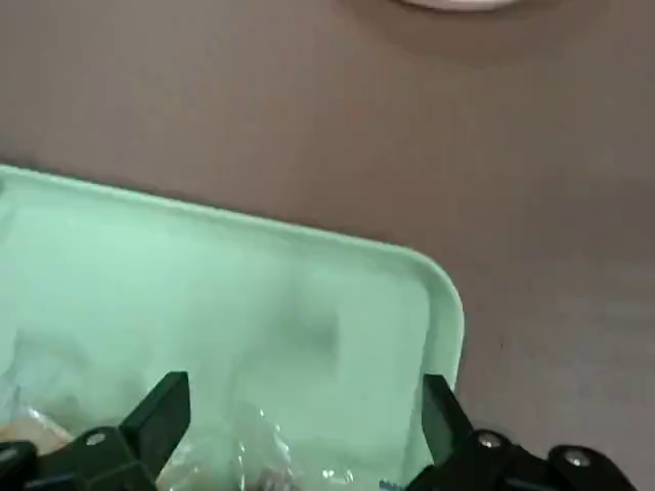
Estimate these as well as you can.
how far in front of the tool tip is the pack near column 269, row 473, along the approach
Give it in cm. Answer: About 1.4 cm.
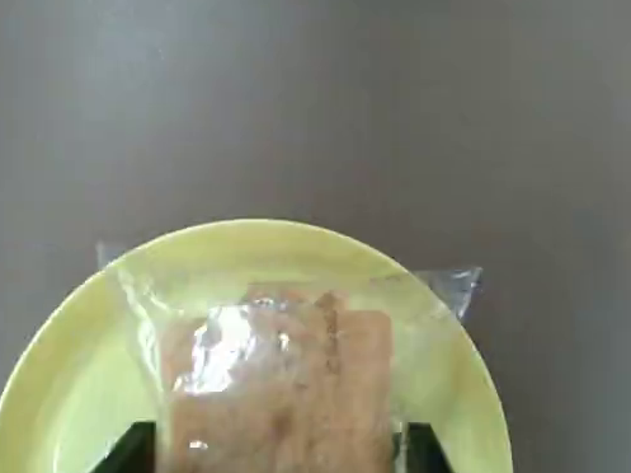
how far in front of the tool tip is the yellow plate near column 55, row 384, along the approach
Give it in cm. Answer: About 2.4 cm.
